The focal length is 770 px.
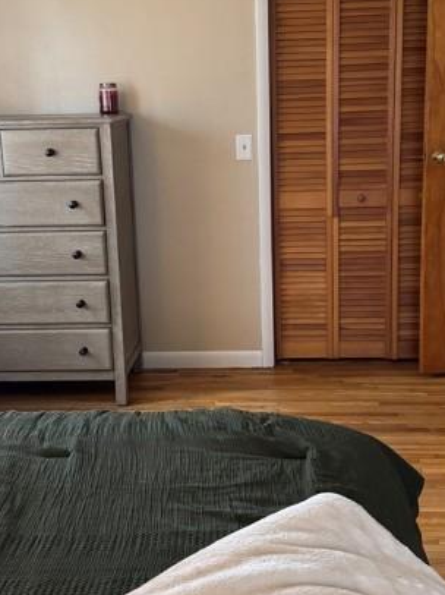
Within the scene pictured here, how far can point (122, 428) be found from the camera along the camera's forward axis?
5.25 feet

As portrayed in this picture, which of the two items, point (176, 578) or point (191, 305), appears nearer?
point (176, 578)

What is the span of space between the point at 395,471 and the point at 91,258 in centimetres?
193

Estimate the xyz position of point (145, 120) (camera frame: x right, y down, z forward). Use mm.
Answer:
(-358, -825, 3542)

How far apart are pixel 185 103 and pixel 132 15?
18.1 inches

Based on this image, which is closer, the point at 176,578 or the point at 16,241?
the point at 176,578

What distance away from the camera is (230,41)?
343cm

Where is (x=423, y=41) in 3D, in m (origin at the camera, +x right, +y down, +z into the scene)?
(0.92, -1.16, 3.43)

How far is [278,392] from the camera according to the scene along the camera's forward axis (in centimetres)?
352

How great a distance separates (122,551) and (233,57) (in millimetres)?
2694

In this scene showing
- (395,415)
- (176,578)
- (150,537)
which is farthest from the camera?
(395,415)

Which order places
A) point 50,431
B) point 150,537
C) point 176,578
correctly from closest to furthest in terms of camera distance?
point 176,578 → point 150,537 → point 50,431

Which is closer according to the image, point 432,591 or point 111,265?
point 432,591

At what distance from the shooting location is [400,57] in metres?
3.44

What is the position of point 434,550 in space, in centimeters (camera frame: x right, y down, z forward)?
(63, 74, 232)

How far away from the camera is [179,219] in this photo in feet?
12.0

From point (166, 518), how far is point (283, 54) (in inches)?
104

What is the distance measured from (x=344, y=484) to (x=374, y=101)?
251cm

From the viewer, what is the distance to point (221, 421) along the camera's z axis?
5.35 feet

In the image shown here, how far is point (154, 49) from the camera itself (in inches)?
136

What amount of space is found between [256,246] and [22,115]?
1.25 metres

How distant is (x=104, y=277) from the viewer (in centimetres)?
328

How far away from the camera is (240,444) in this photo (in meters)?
1.52
